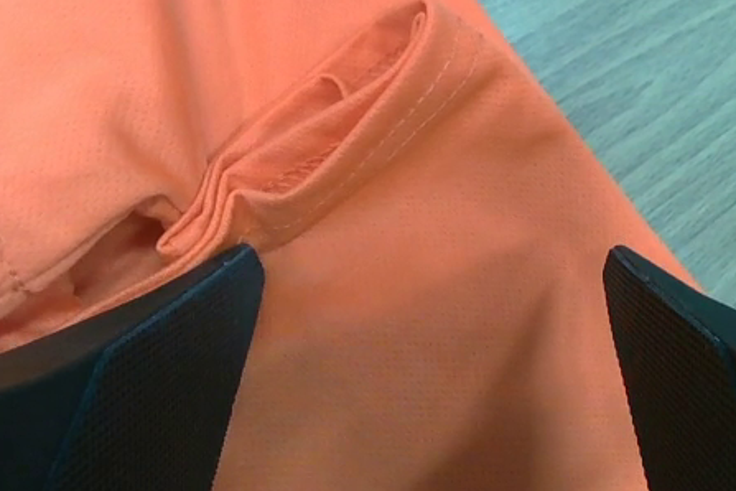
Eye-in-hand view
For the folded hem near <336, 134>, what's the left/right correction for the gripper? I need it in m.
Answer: left: 0.020 m
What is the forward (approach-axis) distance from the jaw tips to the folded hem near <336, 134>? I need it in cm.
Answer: ~1.7 cm
